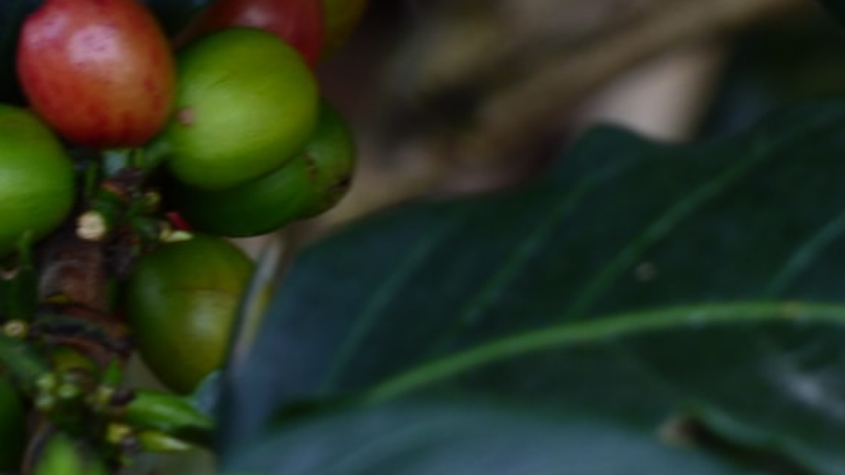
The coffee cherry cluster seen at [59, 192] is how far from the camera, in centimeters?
About 19.8 centimeters.
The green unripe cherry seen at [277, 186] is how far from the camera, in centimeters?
About 20.8 centimeters.
